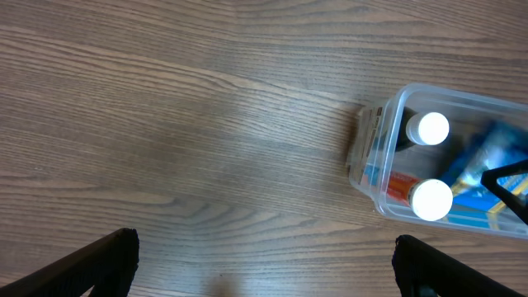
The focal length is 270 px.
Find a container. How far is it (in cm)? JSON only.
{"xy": [493, 110], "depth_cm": 27.8}
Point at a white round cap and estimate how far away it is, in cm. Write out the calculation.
Pixel: (431, 194)
Edges: (412, 209), (450, 190)
Size in pixels = sqrt((450 - 412)^2 + (209 - 190)^2) = 42 px
True size ≈ 3.5 cm
Depth = focal length * true size / size in pixels = 270 * 3.5 / 42 = 22.5 cm
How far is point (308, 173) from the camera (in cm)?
34.6
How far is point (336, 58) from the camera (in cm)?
33.9
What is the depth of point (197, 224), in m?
0.34
